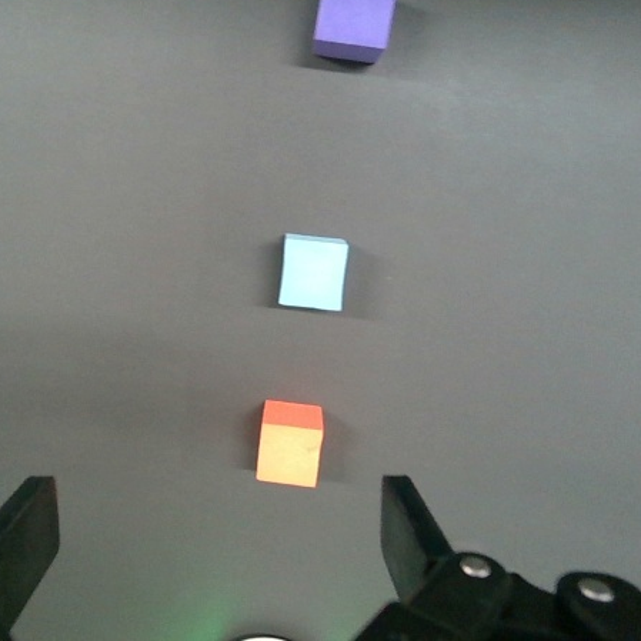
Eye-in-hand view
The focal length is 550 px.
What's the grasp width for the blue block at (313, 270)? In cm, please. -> Roughly 6.1 centimeters
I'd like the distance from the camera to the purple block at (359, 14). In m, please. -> Roughly 0.469 meters
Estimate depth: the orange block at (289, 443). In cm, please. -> Roughly 55.3 centimeters
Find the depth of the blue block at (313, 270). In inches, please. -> Roughly 20.0 inches
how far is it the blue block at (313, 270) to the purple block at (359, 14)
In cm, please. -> Roughly 22.3 centimeters
